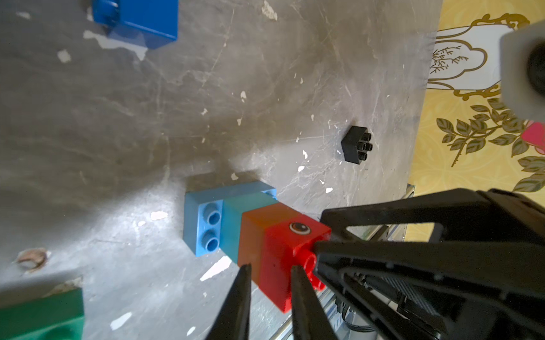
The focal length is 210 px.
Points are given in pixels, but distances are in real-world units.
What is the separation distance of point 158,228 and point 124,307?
0.045 meters

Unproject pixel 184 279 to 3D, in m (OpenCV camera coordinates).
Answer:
(-0.061, 0.070, 0.149)

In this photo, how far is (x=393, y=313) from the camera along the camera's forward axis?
119 mm

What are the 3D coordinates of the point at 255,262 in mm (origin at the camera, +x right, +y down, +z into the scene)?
(-9, 45, 115)

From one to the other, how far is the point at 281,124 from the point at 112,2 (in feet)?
0.424

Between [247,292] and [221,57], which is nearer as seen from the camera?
[247,292]

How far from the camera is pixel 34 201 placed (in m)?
0.087

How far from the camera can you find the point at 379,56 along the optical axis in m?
0.282

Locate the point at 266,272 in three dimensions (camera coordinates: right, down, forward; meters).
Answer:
(-0.003, 0.048, 0.110)

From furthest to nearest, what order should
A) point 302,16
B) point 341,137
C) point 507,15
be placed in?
point 507,15 > point 341,137 > point 302,16

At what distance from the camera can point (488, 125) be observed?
19.20 inches

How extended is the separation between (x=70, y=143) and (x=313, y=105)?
0.178 meters

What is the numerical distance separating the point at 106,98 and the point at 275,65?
112 millimetres

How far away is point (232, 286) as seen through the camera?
0.082 m

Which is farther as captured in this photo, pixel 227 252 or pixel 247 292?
pixel 227 252

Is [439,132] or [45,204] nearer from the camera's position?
[45,204]

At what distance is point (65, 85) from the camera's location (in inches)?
3.32

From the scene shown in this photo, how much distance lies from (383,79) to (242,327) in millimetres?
337

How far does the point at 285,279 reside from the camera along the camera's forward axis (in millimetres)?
101

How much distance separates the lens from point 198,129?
0.424 feet

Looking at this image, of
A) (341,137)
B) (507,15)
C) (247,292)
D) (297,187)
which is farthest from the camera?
(507,15)

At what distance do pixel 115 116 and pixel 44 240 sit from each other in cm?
5.9

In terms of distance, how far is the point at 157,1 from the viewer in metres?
0.074
